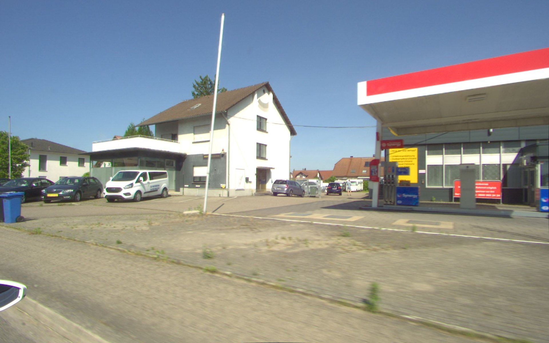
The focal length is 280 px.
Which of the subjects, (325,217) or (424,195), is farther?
(424,195)

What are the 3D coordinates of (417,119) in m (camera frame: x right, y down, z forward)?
(6.44, -2.48, 12.68)

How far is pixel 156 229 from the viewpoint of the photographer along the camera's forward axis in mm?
7137

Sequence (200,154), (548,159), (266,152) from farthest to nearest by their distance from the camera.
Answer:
(266,152) > (200,154) > (548,159)

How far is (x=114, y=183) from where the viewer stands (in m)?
17.0

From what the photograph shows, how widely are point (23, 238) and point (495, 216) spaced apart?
14888mm

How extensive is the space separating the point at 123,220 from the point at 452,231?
9602 millimetres

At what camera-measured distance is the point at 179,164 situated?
2502 cm

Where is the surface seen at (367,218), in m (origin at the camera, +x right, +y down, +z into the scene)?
(3.22, 1.40, 9.74)

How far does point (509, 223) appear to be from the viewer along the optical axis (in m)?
9.03

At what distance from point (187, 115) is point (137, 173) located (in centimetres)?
667

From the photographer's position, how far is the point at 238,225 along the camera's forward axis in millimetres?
7494

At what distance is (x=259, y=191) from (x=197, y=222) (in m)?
17.8

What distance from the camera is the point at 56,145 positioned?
4259 cm

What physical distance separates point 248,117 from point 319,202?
10.4 m

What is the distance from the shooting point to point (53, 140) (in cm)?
4403

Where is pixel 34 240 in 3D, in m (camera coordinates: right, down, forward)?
(-5.23, 1.34, 6.11)

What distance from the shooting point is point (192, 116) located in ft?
76.7

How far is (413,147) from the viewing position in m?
20.1

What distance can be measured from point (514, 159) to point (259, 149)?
61.4 feet

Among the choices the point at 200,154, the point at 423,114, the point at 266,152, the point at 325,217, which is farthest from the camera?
the point at 266,152

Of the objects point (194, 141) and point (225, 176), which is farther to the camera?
point (194, 141)

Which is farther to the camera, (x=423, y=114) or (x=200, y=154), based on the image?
(x=200, y=154)
